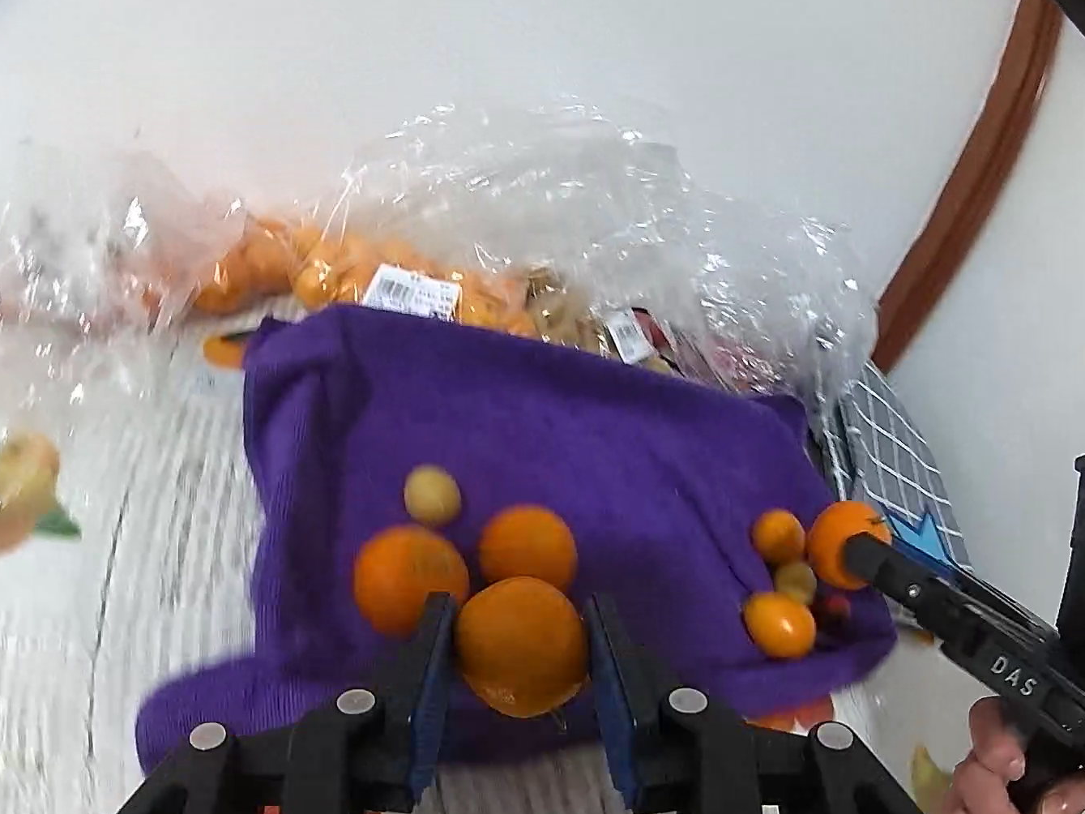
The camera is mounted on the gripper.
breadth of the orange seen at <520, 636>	29 millimeters
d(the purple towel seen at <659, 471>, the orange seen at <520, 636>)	218 millimeters
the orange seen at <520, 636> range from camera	103 millimeters
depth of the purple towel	300 millimeters
